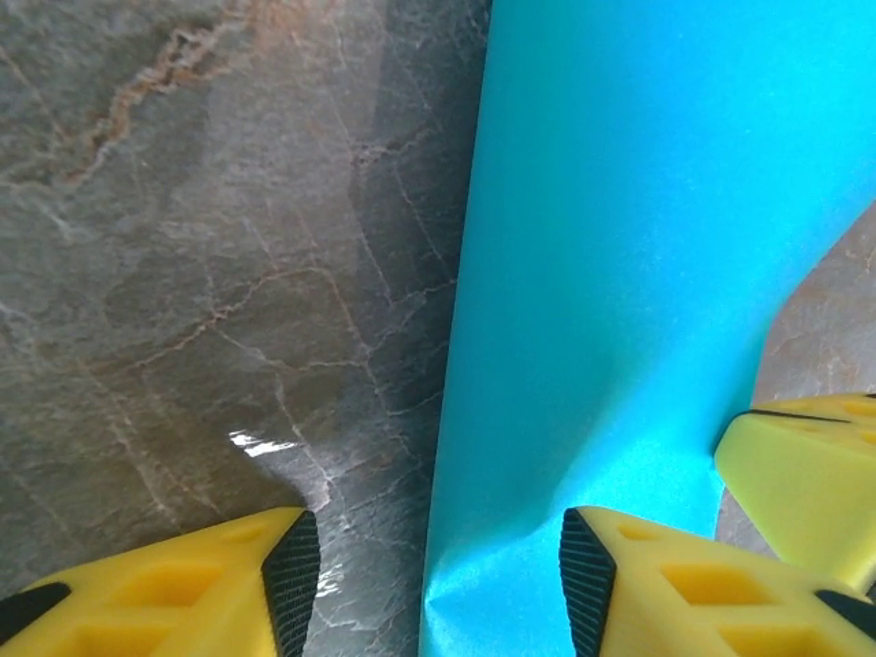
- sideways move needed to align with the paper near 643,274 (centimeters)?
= 3.3 right
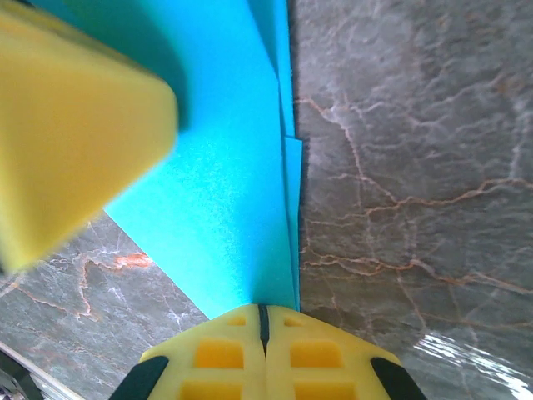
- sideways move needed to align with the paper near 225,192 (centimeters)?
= 1.1 left
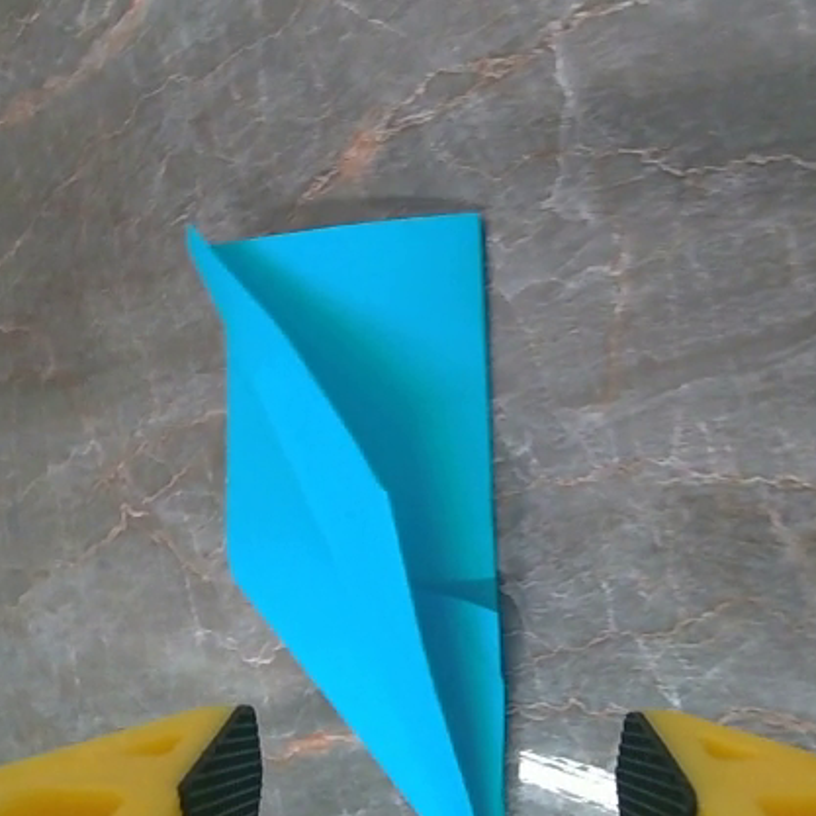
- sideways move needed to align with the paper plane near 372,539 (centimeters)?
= 1.7 left
